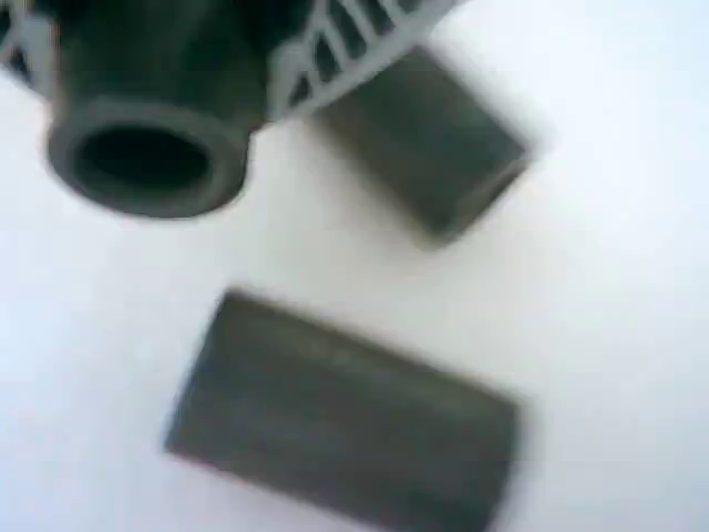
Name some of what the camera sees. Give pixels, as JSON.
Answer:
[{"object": "sleeve", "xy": [143, 161]}]

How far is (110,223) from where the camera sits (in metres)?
0.183
